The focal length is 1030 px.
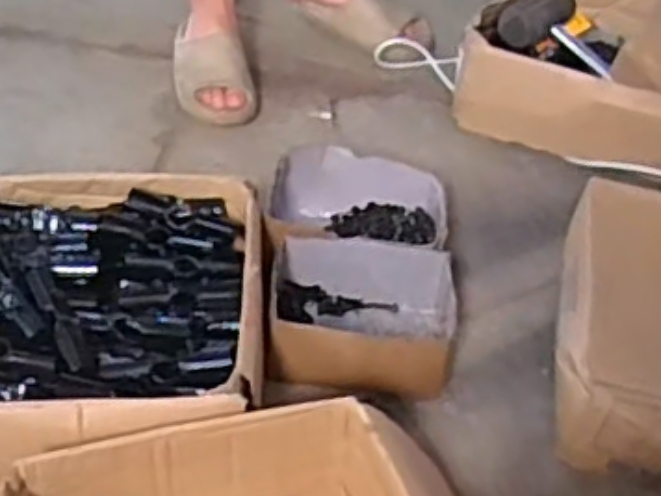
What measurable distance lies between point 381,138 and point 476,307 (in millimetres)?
335

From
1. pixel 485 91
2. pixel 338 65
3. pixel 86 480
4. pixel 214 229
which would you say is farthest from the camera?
pixel 338 65

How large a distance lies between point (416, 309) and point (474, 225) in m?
0.203

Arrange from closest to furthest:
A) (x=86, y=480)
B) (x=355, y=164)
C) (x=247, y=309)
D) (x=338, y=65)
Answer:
1. (x=86, y=480)
2. (x=247, y=309)
3. (x=355, y=164)
4. (x=338, y=65)

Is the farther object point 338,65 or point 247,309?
point 338,65

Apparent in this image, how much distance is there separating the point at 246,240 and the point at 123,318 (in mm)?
168

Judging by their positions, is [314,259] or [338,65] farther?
[338,65]

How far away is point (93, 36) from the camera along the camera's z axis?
5.293 feet

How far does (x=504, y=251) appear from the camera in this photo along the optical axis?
1.340 m

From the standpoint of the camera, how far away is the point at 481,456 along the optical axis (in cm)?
106.0

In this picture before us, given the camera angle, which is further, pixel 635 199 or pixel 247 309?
pixel 635 199

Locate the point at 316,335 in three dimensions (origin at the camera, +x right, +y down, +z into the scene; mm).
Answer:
(-15, 91, 1091)

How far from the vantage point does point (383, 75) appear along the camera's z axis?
1.630m

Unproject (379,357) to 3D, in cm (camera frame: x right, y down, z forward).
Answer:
(5.0, 11.4, 109.4)

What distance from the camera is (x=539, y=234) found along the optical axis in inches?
53.99

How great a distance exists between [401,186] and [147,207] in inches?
12.56

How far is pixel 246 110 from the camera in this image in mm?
1451

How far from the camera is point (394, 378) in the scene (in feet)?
3.604

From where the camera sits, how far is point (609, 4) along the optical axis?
1.612 meters

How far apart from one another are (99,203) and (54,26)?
1.913 ft

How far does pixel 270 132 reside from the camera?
1463 millimetres

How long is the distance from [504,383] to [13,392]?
51.1 cm

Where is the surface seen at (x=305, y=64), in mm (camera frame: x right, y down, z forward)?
(-39, -291, 1626)
